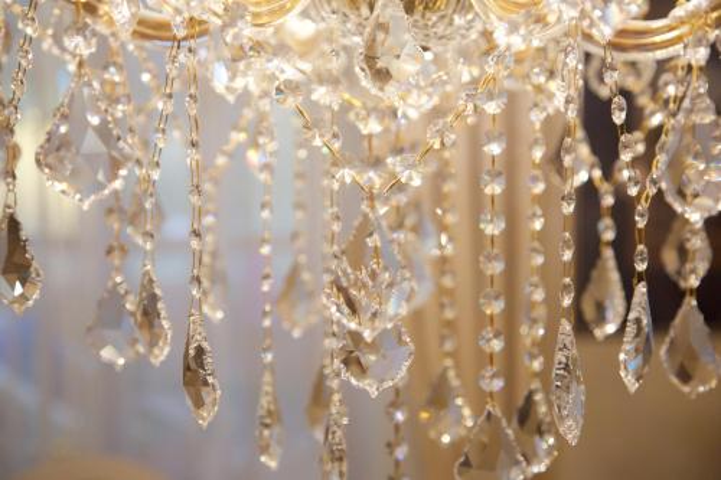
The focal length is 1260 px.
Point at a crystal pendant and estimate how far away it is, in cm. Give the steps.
Pixel: (82, 146)
Endpoints: (78, 68), (87, 208)
Apparent size = √((87 - 78)² + (208 - 68)²) = 140 px
Real size ≈ 7.1 cm
Depth = focal length · real size / apparent size = 1260 · 7.1 / 140 = 63.9 cm
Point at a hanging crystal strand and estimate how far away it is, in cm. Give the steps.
Pixel: (565, 333)
Endpoints: (568, 440), (574, 19)
Apparent size = √((574 - 568)² + (440 - 19)²) = 421 px
Real size ≈ 21.1 cm
Depth = focal length · real size / apparent size = 1260 · 21.1 / 421 = 63.1 cm
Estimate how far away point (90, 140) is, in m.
0.635
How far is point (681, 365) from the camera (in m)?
0.693
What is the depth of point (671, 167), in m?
0.653
